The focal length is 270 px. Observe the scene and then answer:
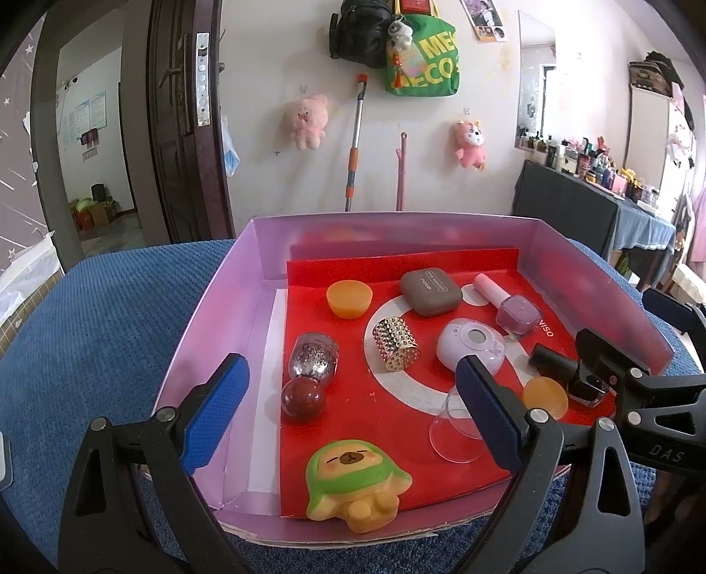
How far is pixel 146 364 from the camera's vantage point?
0.171m

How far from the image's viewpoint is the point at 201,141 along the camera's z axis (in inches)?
18.98

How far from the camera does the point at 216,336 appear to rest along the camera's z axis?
5.81 inches

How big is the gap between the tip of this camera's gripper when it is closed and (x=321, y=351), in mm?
39

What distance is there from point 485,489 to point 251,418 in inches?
5.74

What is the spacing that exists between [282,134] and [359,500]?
1.236 metres

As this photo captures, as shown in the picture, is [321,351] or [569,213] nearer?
[321,351]

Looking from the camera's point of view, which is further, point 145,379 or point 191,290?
point 191,290

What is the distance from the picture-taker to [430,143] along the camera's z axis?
3.652 feet

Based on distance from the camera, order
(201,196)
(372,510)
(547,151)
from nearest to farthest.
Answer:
(372,510) → (201,196) → (547,151)

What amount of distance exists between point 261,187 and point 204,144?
696 mm

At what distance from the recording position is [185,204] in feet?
2.272

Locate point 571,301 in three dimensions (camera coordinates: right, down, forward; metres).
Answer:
(0.223, 0.020, 0.207)

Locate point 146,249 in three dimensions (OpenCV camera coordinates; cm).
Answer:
(-32.3, -5.2, 34.1)

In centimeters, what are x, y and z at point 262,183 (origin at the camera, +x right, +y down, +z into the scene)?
(-40.5, -45.2, 115.8)

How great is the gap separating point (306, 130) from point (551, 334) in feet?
3.484

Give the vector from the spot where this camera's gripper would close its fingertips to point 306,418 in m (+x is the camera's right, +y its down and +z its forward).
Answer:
(-0.025, 0.043, 0.010)

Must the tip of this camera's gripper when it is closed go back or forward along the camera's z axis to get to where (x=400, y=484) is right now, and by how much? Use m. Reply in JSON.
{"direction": "back", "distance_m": 0.037}

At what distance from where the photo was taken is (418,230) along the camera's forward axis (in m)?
0.250

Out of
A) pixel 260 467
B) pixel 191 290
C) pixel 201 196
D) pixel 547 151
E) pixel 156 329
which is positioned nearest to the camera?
pixel 260 467

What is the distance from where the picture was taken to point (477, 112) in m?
1.033

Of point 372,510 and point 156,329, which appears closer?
point 372,510

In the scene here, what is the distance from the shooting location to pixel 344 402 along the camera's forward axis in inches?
6.31

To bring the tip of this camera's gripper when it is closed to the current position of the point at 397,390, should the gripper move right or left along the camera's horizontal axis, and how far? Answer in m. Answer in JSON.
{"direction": "right", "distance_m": 0.031}

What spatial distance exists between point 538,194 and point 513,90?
57.5cm

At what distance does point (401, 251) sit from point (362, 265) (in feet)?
0.136

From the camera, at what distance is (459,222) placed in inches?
9.81
